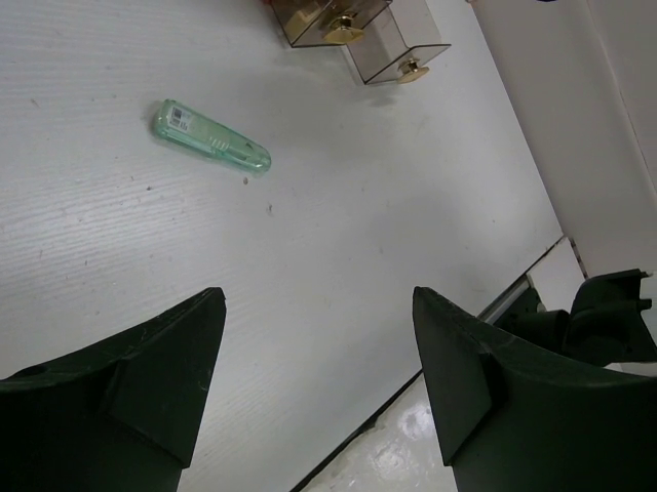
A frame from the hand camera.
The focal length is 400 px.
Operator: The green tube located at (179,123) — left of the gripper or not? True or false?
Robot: True
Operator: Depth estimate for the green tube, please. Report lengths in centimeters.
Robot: 26.0 centimeters
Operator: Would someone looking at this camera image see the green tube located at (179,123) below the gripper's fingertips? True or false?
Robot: False
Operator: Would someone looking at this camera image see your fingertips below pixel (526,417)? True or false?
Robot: False
